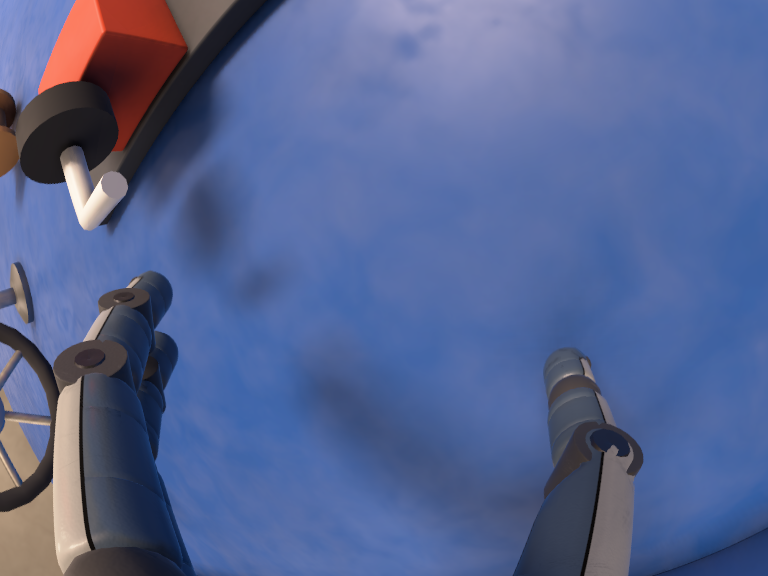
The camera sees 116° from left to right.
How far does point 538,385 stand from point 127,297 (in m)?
0.159

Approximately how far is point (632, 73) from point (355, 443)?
8.83 inches

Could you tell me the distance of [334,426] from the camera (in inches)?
8.10

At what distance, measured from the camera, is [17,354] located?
10.03 inches

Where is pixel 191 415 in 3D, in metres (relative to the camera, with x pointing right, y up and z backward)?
(-0.155, -0.103, -0.267)

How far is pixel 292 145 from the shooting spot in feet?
0.557

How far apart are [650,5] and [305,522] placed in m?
0.368

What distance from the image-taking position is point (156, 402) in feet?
0.301

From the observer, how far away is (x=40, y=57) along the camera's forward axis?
274 mm

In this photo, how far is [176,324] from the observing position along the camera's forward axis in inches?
9.52

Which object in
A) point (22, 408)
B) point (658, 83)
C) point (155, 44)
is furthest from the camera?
point (22, 408)

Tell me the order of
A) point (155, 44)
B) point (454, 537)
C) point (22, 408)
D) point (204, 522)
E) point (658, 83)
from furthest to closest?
point (22, 408)
point (204, 522)
point (454, 537)
point (155, 44)
point (658, 83)

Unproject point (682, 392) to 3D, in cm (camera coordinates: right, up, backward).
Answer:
(13.2, -4.6, -12.7)

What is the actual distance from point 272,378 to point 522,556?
0.184m

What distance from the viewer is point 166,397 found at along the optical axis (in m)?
0.278

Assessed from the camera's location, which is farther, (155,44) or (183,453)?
(183,453)

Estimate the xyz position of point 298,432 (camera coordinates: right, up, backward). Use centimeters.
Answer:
(-5.3, -8.9, -21.9)

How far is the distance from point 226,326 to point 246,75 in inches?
5.76

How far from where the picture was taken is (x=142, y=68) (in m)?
0.148

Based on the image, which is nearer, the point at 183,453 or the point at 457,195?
the point at 457,195

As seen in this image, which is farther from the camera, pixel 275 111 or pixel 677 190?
pixel 275 111

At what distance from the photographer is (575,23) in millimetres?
109

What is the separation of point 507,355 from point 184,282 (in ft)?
0.655
